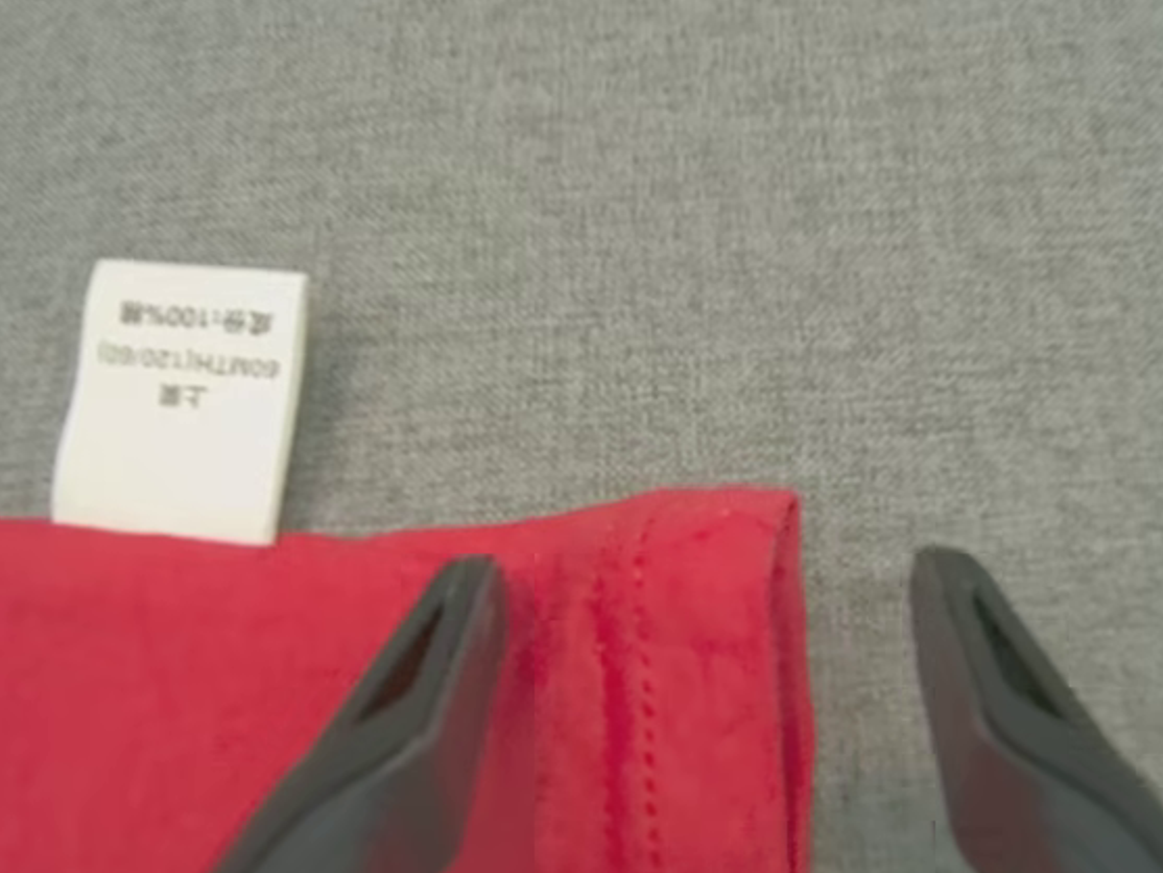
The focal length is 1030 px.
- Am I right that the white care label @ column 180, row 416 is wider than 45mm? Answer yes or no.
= no
